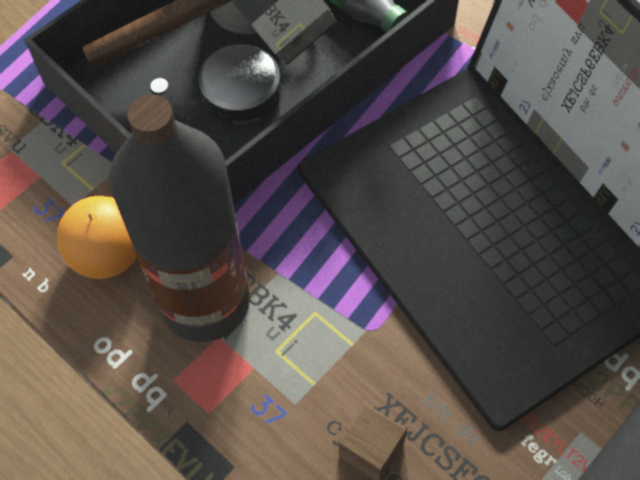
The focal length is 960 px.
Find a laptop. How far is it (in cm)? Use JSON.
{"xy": [508, 202], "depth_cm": 95.6}
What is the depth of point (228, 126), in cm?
101.4
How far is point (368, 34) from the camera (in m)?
1.07
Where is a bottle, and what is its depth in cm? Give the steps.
Position in the image: (181, 222)
Edges: (130, 237), (231, 197)
Span in pixels = sqrt((231 - 130)**2 + (237 - 197)**2) = 109 px
Real span ~ 8.4 cm
Distance from the camera = focal length * real span / span in pixels = 960 * 8.4 / 109 = 74.0 cm
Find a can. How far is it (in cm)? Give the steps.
Position in the image: (240, 84)
Edges: (199, 85), (279, 85)
Span in pixels = 279 - 199 = 80 px
Real span ~ 8.3 cm
Distance from the camera = focal length * real span / span in pixels = 960 * 8.3 / 80 = 99.6 cm
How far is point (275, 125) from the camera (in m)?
0.93
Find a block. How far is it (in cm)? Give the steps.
Position in the image: (372, 442)
Edges: (356, 466), (387, 418)
Span in pixels = sqrt((387 - 356)**2 + (466 - 418)**2) = 57 px
Real span ~ 5.1 cm
Distance from the camera = focal length * real span / span in pixels = 960 * 5.1 / 57 = 85.9 cm
